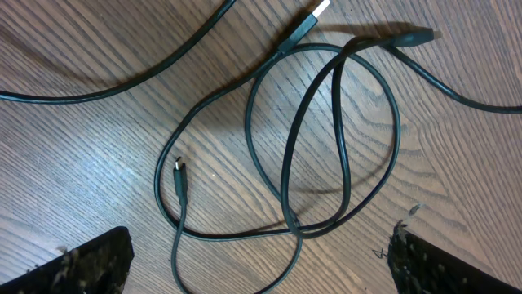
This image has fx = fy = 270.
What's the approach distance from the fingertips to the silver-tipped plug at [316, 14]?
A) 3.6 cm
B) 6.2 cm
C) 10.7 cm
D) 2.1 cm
C) 10.7 cm

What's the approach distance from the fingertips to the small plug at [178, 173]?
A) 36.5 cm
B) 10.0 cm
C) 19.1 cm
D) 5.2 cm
B) 10.0 cm

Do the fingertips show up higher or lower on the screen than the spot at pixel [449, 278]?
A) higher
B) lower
A) higher

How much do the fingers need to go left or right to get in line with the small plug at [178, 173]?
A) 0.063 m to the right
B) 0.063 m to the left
B) 0.063 m to the left

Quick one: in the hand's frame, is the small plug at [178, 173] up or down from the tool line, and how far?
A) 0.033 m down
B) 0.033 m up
A) 0.033 m down

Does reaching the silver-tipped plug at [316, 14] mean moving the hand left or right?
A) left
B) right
B) right

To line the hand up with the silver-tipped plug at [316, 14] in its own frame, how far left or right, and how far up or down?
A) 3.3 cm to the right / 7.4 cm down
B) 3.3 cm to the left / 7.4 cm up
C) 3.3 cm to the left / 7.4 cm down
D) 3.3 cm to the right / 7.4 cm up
D) 3.3 cm to the right / 7.4 cm up

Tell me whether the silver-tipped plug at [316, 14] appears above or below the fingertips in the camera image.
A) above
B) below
A) above

